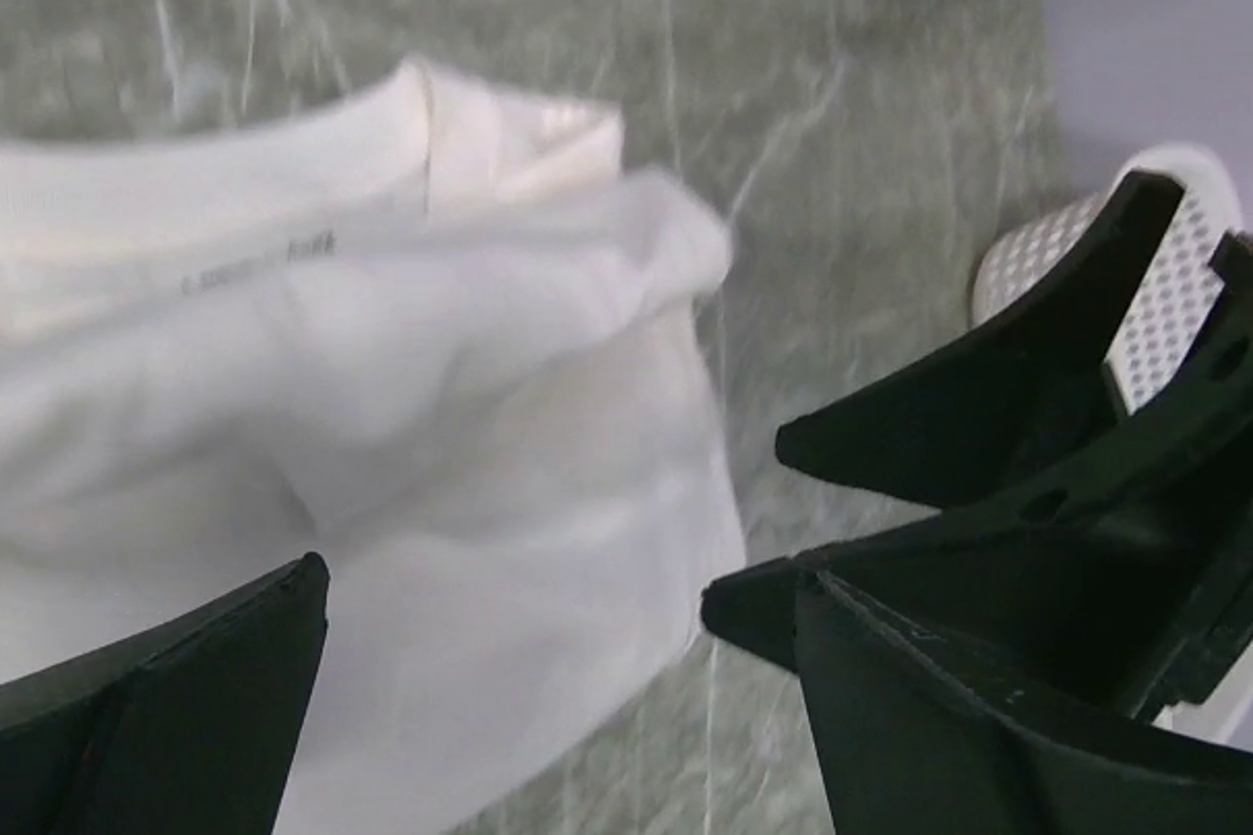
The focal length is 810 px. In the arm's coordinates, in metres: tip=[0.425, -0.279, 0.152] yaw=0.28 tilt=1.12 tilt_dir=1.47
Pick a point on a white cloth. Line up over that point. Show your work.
White cloth: at (379, 331)
Spot straight below the gripper: (321, 574)
Gap right in the picture ~ -0.014 m (measured in the arm's xy plane; from this camera angle, the point appears right of the landing spot)
Gap up in the picture ~ 0.058 m
Picture right, in the arm's axes = (cos(yaw), sin(yaw)) = (cos(0.28), sin(0.28)) = (0.961, 0.276)
Picture up, in the arm's axes = (-sin(yaw), cos(yaw)) = (-0.276, 0.961)
Move = gap right * picture right + gap up * picture up = -0.014 * (0.961, 0.276) + 0.058 * (-0.276, 0.961) = (-0.029, 0.052) m
Target = tip + move = (0.425, -0.279) + (-0.029, 0.052) = (0.396, -0.227) m
Length of the move = sqrt((-0.029)**2 + 0.052**2) = 0.060 m
Lined up before moving (within 0.02 m)? 0.060 >= 0.02, so no
